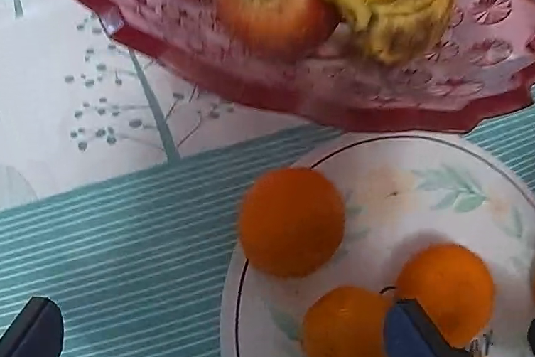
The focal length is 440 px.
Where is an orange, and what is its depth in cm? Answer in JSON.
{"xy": [293, 215], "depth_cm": 15.6}
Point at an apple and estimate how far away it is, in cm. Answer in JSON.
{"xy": [269, 3], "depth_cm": 18.4}
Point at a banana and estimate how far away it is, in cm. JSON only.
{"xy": [396, 32], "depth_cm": 18.4}
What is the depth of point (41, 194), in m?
0.197
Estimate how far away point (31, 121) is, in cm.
21.3
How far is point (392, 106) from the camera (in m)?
0.144
